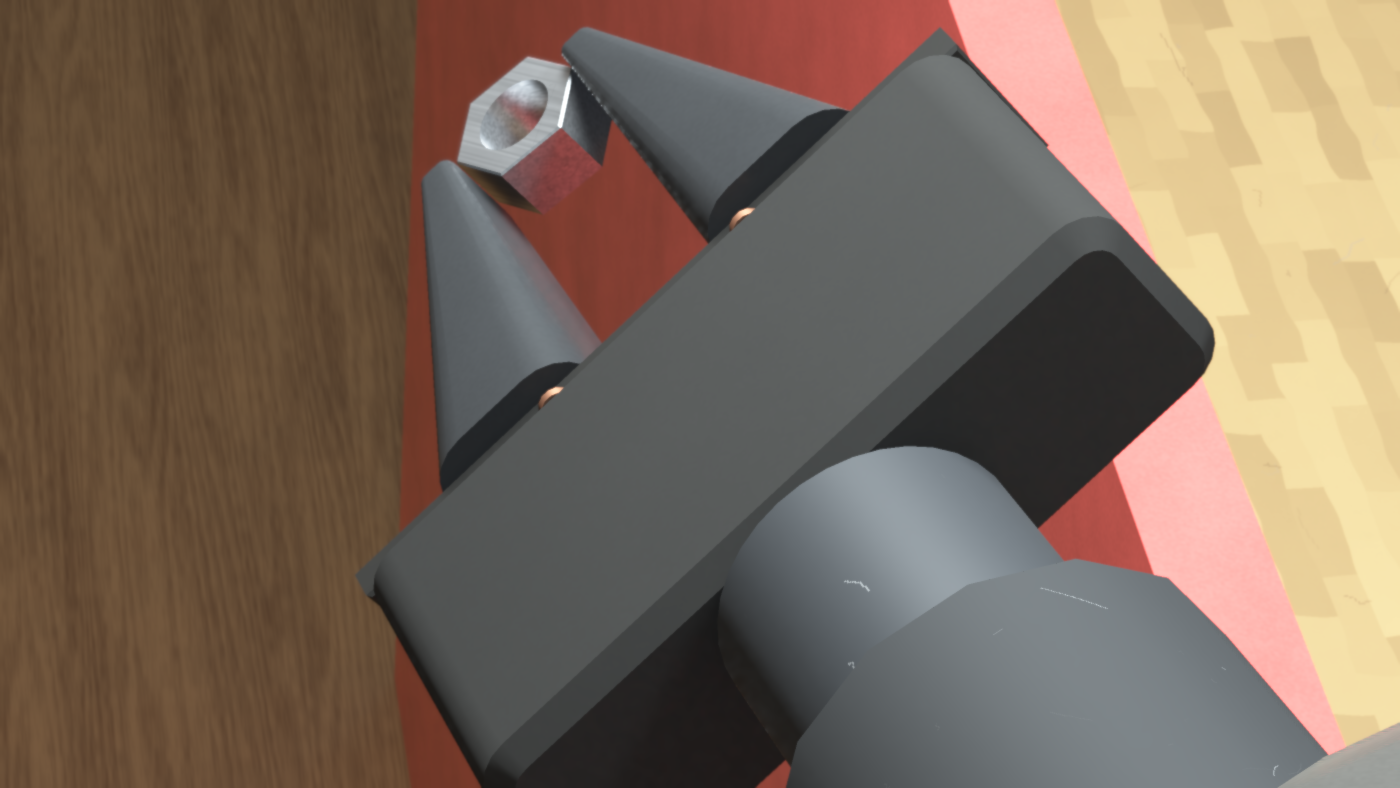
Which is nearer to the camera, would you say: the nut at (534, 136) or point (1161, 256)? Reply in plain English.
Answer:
Looks like the nut at (534, 136).
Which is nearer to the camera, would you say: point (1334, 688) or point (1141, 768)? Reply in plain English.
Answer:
Looks like point (1141, 768).
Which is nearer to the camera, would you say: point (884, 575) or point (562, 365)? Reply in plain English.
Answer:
Looks like point (884, 575).
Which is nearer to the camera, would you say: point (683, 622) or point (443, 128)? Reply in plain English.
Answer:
Looks like point (683, 622).
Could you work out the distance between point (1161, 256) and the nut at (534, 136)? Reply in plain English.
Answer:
Somewhere around 49.9 centimetres.
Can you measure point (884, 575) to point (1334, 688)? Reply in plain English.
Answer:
The distance is about 49.5 centimetres.
